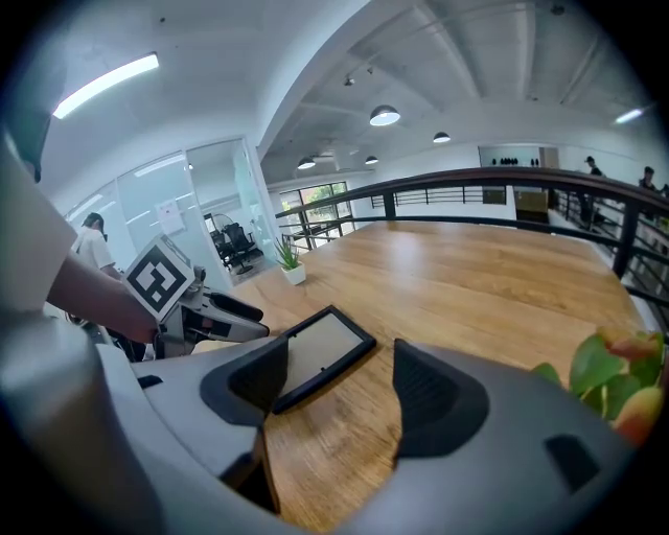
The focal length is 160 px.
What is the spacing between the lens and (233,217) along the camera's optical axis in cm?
338.9

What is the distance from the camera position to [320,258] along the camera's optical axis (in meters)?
0.55

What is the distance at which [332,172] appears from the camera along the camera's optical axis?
202.14 inches

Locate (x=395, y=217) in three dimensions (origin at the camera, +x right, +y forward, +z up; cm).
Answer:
(36.7, 92.8, 28.8)

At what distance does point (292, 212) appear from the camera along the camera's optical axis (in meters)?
2.06

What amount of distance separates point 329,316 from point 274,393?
0.20m

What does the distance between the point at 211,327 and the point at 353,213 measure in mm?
6903

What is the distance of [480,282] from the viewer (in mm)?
239

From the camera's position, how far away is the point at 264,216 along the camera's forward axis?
2344 millimetres

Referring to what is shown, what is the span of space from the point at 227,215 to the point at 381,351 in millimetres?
4295

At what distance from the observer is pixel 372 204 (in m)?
6.74

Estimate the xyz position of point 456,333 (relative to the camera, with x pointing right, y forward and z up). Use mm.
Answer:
(161, 173, -94)

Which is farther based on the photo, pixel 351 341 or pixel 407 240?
pixel 407 240

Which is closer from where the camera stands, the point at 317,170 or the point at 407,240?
the point at 407,240

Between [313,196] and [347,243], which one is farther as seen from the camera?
[313,196]

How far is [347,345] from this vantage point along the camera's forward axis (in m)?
0.20

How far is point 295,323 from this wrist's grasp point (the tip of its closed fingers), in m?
0.19

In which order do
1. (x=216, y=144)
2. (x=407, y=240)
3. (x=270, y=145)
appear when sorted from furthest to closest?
(x=270, y=145) → (x=216, y=144) → (x=407, y=240)

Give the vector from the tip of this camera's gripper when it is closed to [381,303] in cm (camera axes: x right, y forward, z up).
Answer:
(8.7, 16.6, -1.8)

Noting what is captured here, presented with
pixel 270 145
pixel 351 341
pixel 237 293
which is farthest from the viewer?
pixel 270 145

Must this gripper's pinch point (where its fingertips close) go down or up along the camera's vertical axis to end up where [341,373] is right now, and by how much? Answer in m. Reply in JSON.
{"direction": "down", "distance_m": 0.081}

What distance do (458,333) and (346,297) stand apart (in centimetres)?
20.3

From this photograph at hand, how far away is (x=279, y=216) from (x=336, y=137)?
147.76 inches

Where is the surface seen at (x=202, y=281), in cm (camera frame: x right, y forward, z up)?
(-19.2, 18.6, -2.5)

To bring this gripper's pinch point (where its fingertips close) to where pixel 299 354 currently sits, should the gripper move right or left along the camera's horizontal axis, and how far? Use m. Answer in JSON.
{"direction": "left", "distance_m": 0.045}

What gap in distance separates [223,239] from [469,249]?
4379 millimetres

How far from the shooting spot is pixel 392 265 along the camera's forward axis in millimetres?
385
